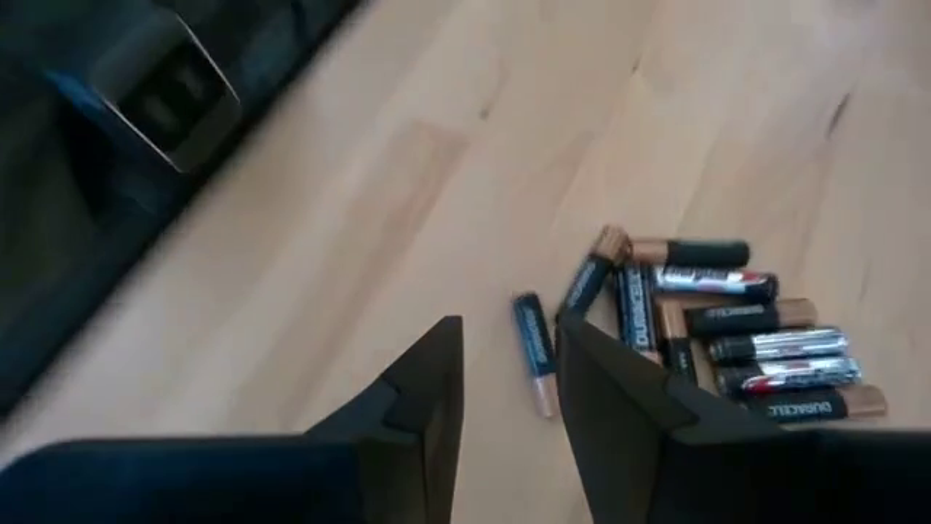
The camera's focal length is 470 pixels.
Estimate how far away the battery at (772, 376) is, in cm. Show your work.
Actual size ≈ 4.8 cm
Edges: (718, 383), (859, 366)
Size in the image = √((859 - 718)² + (383 - 366)²) = 142 px
Distance from the camera = focal length · actual size / size in the image = 470 · 4.8 / 142 = 15.9 cm
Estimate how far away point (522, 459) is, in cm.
16.6
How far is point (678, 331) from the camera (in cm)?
17.1
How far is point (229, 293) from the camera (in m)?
0.204
